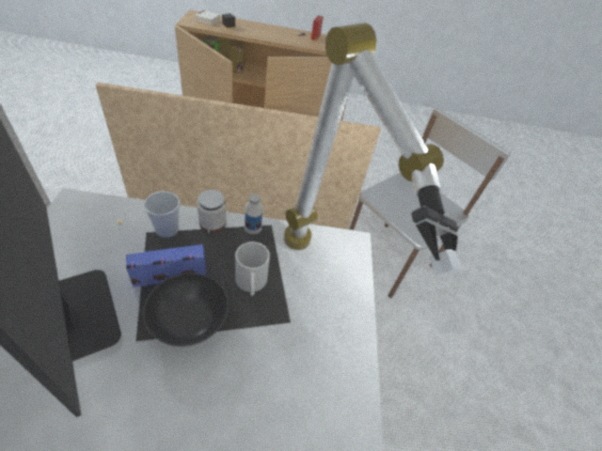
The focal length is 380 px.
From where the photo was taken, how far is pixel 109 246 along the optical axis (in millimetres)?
1008

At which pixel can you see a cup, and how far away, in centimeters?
(163, 206), 105.0 centimeters

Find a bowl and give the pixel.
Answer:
(185,309)

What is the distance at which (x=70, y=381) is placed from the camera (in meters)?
0.64

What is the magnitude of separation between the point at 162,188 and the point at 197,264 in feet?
2.45

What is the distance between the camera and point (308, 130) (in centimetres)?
130.2

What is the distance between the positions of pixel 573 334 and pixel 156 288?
2237mm

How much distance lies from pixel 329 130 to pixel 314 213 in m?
0.29

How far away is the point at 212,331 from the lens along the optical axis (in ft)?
2.82

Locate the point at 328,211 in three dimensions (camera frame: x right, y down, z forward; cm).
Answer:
(11.7, -5.8, 158.4)

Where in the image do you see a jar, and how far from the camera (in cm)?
[212,210], 101.7 cm

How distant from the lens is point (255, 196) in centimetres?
102.8

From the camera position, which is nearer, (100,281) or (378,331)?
(100,281)

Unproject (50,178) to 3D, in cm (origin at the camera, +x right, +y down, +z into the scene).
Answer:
(-157.0, -29.2, 235.2)

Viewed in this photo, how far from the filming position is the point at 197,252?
0.93 metres

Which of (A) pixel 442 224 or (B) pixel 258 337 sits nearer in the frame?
(A) pixel 442 224

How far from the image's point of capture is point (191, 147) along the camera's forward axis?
4.574ft

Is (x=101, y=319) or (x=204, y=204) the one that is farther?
(x=204, y=204)

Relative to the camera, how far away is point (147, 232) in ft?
3.46

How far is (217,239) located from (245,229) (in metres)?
0.09

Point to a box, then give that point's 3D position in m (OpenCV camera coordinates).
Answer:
(164, 264), at (-0.328, 0.094, 0.900)
